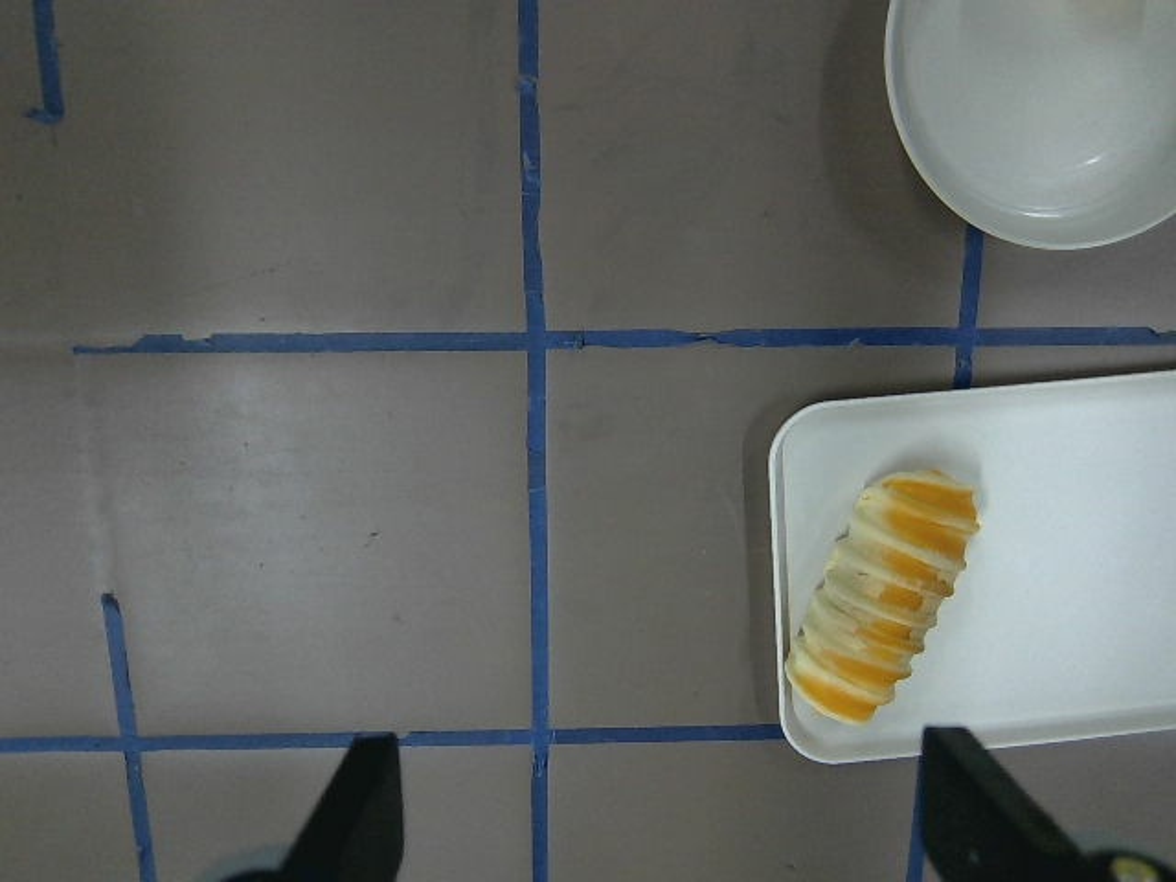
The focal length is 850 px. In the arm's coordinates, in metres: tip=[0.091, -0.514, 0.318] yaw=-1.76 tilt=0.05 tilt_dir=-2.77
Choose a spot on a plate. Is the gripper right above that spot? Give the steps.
Plate: at (1051, 638)
Going straight down, the gripper lands at: (600, 457)
Gap right in the image: about 0.270 m
Gap up in the image: about -0.118 m
Image right, in the arm's axes = (cos(yaw), sin(yaw)) = (cos(-1.76), sin(-1.76)) = (-0.188, -0.982)
Image up, in the arm's axes = (-sin(yaw), cos(yaw)) = (0.982, -0.188)
Move = gap right * image right + gap up * image up = 0.270 * (-0.188, -0.982) + (-0.118) * (0.982, -0.188) = (-0.167, -0.243) m
Goal = tip + move = (0.091, -0.514) + (-0.167, -0.243) = (-0.076, -0.757) m
Distance to move = sqrt((-0.167)^2 + (-0.243)^2) = 0.295 m
Lined up (within 0.02 m)? 0.295 >= 0.02, so no
